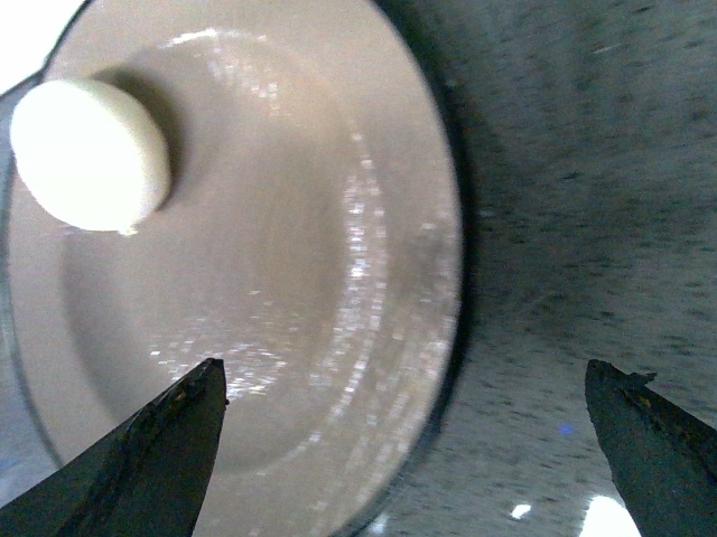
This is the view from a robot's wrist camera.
How wide should I open the fingers to get around the bun, in centimeters? Just the number.
6.0

How far away from the viewer does the bun sit, in centimeters? Just the number.
17.3

